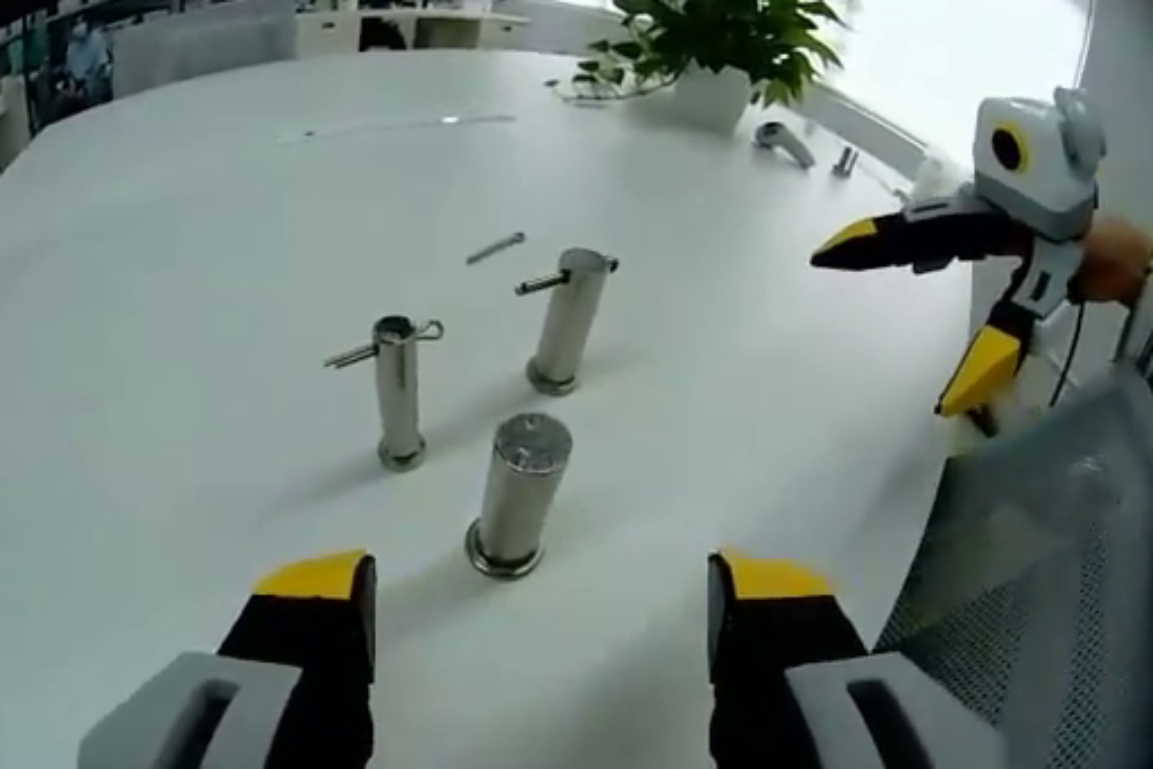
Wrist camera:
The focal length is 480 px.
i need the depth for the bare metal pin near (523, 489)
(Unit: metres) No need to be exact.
0.12 metres
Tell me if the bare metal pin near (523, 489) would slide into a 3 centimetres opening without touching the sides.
yes
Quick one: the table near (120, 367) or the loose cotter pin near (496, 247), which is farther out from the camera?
the loose cotter pin
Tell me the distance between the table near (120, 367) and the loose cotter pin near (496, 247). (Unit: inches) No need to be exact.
9 inches
